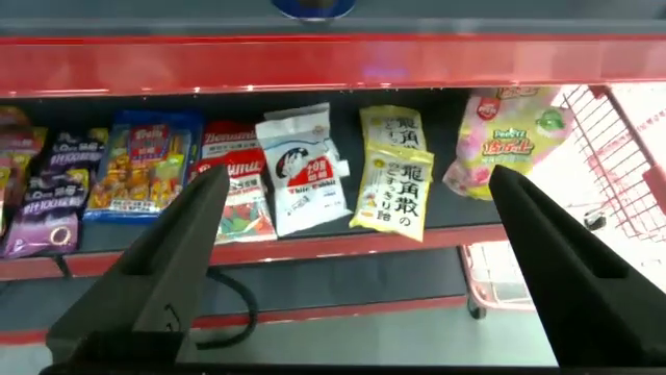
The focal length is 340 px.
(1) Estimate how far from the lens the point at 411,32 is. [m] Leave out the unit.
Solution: 0.253
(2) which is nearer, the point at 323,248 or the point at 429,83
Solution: point at 429,83
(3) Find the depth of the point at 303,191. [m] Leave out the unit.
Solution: 0.620
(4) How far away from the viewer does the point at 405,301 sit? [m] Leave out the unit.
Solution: 0.973
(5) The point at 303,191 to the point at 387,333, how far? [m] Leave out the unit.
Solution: 0.612
